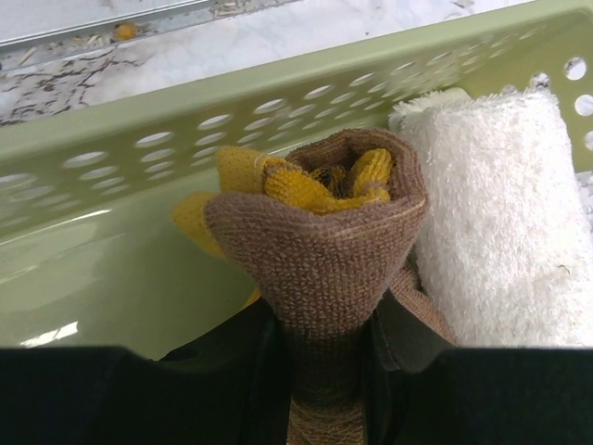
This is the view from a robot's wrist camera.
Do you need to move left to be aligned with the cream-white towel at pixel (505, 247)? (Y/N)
N

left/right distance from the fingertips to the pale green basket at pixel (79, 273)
left: 9.2 cm

